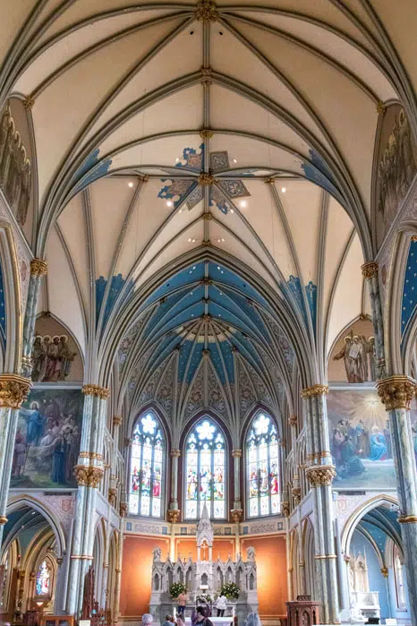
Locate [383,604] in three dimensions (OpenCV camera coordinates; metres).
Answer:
(8.57, 14.29, 30.39)

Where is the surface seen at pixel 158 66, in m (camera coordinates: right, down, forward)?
(-1.42, -7.08, 19.07)

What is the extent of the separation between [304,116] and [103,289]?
10.7 meters

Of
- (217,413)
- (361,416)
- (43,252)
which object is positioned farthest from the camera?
(217,413)

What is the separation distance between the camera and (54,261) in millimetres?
25211

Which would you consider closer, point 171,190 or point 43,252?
point 43,252

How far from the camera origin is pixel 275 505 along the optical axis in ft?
122

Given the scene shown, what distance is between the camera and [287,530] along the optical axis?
1361 inches

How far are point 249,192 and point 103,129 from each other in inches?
281

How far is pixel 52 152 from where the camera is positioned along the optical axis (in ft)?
60.1

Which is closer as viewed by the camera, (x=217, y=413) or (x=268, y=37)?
(x=268, y=37)

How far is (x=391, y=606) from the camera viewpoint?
3002 centimetres

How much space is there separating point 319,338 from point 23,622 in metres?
18.5

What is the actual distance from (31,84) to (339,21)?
7.71 m

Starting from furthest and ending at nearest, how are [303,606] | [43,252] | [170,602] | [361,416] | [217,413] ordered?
1. [217,413]
2. [170,602]
3. [361,416]
4. [303,606]
5. [43,252]

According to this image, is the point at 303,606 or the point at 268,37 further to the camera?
the point at 303,606

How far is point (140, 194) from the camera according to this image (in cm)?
2444

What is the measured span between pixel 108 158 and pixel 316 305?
990cm

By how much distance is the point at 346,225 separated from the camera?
78.6 feet

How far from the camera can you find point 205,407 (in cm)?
4100

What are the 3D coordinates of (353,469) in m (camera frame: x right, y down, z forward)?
(5.72, 6.16, 24.74)

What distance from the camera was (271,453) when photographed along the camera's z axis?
38.5m

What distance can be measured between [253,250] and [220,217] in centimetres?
190
